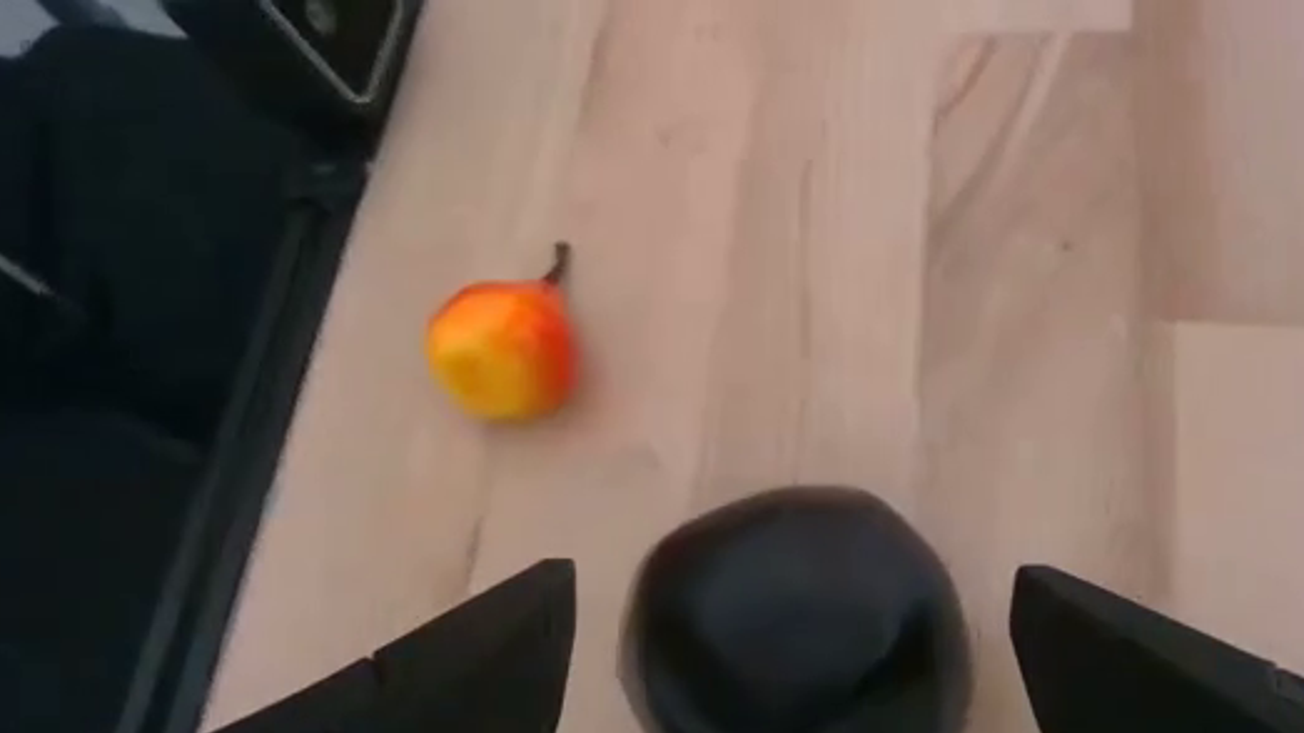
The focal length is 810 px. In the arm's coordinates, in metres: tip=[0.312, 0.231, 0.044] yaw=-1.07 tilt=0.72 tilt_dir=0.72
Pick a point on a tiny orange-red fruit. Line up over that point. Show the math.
Tiny orange-red fruit: pixel (502, 352)
Where the gripper would land: (837, 640)
Gap right in the image ≈ -0.065 m
Gap up in the image ≈ 0.057 m
Image right, in the arm's axes = (cos(yaw), sin(yaw)) = (cos(-1.07), sin(-1.07)) = (0.480, -0.877)
Image up, in the arm's axes = (-sin(yaw), cos(yaw)) = (0.877, 0.480)
Move = gap right · image right + gap up · image up = -0.065 · (0.480, -0.877) + 0.057 · (0.877, 0.480) = (0.019, 0.084) m
New position = tip + move = (0.312, 0.231) + (0.019, 0.084) = (0.331, 0.315) m
Distance to move = √(0.019² + 0.084²) = 0.086 m
Lined up before moving (within 0.02 m)? 0.086 ≥ 0.02, so no
